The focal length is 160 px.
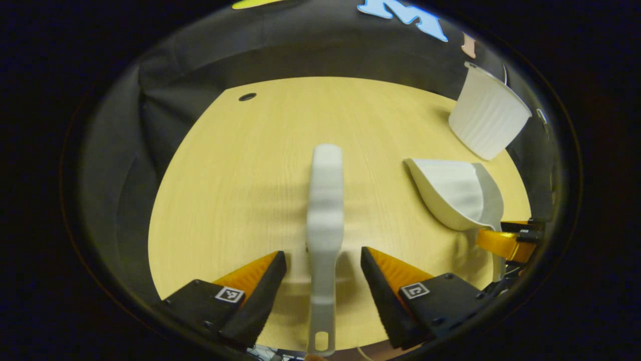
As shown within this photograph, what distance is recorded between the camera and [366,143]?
9.63 inches

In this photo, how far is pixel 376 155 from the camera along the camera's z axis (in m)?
0.231
